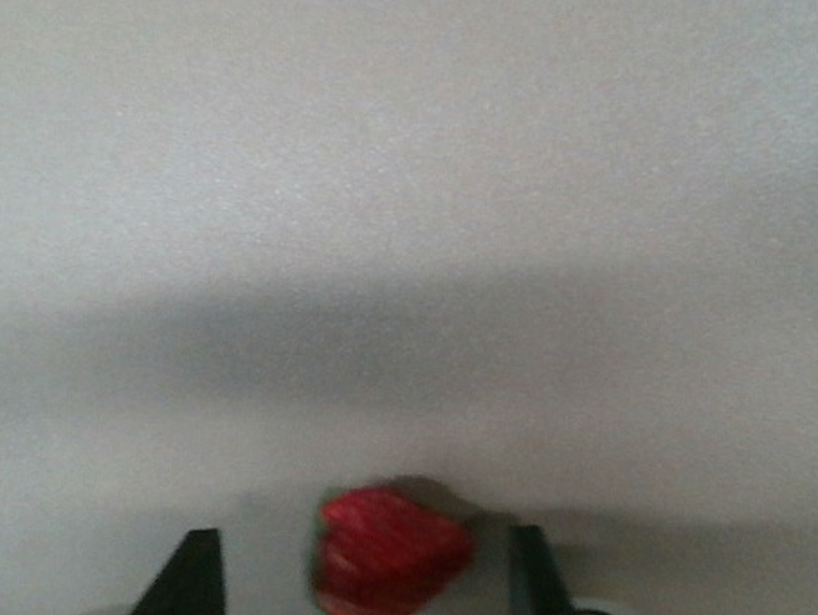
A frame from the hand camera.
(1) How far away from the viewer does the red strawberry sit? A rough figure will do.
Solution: 154 mm
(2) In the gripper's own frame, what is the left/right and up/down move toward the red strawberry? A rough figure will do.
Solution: right: 7 mm / up: 5 mm
